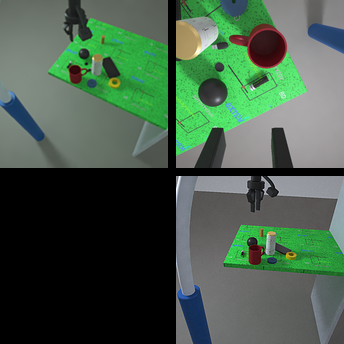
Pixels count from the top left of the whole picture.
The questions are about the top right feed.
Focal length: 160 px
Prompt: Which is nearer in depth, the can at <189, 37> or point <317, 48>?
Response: can at <189, 37>

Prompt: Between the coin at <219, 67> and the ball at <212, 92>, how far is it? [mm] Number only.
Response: 70

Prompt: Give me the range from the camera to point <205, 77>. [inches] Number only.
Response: 15.2

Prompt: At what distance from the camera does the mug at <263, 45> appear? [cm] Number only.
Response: 35.6

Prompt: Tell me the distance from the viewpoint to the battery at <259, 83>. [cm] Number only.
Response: 38.2

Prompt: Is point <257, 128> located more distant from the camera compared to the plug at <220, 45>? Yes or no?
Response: yes

